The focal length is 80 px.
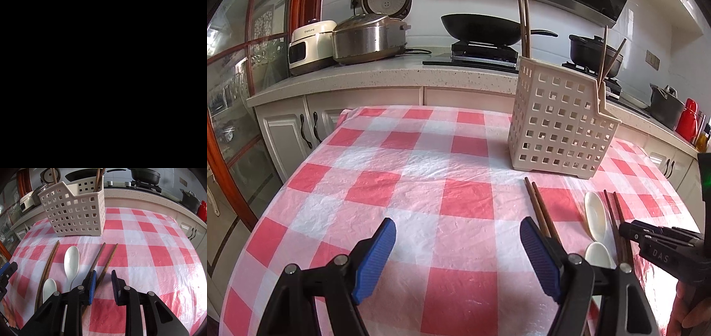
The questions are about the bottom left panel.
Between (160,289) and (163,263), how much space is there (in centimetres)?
5.9

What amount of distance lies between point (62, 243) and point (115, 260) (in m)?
0.145

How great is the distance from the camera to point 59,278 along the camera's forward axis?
13.1 cm

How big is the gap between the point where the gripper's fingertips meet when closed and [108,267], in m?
0.019

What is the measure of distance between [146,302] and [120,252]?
0.372ft

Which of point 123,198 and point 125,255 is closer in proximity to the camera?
point 125,255

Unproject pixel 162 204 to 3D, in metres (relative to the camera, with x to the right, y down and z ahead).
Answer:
(0.280, -0.238, 0.254)

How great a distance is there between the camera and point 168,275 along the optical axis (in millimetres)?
116

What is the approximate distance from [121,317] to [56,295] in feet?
0.303

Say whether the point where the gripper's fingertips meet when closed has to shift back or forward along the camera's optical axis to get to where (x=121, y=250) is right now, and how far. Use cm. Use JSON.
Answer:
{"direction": "forward", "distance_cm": 3.5}

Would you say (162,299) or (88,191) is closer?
(162,299)

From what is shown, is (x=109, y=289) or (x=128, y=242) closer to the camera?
(x=109, y=289)

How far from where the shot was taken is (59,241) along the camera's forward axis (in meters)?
0.201

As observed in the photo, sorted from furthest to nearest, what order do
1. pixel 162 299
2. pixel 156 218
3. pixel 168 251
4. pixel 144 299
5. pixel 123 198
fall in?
pixel 123 198 → pixel 156 218 → pixel 168 251 → pixel 162 299 → pixel 144 299

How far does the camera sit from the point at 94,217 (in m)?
0.154

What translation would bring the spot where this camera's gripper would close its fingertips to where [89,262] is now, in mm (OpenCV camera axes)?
(-28, -19, 20)

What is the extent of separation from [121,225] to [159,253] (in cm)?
13.3

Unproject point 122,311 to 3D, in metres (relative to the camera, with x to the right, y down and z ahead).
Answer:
(0.027, 0.085, 0.092)

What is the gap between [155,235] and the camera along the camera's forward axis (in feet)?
0.628

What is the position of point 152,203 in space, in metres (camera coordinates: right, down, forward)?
(0.228, -0.238, 0.275)

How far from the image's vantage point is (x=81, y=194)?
113 millimetres

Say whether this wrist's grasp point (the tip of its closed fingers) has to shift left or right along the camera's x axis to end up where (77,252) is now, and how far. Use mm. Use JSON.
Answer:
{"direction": "left", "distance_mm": 49}

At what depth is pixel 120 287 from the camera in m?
0.081

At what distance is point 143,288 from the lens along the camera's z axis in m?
0.110

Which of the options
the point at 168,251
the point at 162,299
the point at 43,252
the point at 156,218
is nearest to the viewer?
the point at 162,299

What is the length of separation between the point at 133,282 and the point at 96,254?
0.088 m

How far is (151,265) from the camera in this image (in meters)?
0.136
